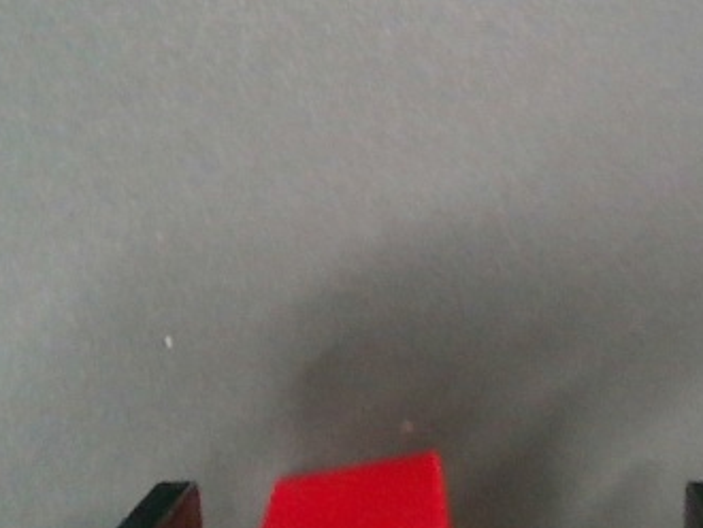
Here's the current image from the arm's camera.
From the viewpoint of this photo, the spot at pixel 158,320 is 16.7 cm away.
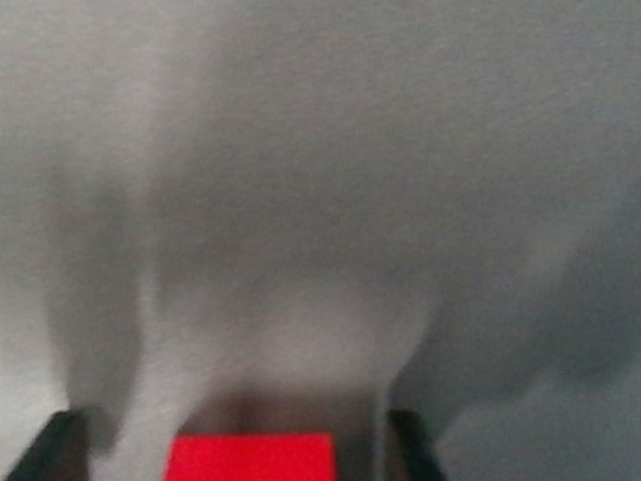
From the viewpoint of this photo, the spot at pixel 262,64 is 12.6 cm away.
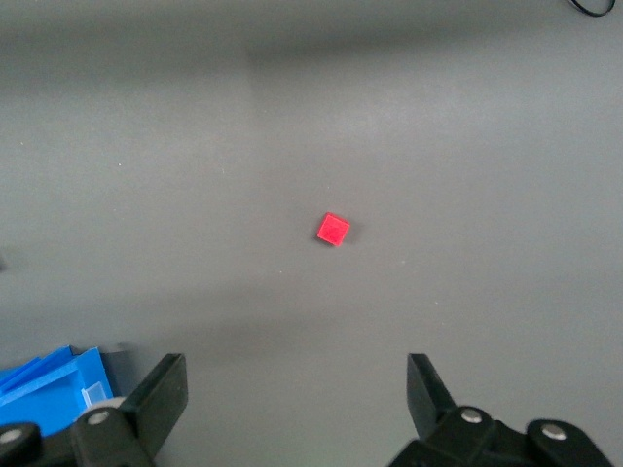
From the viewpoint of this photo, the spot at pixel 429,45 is 53.2 cm away.
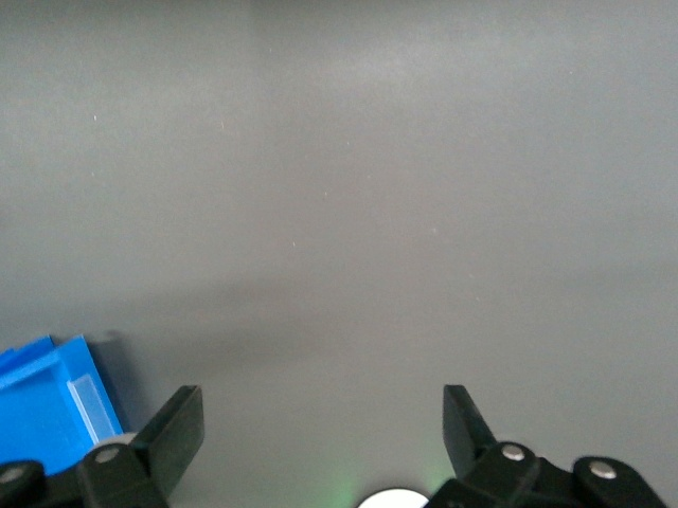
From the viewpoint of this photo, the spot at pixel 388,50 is 49.8 cm away.
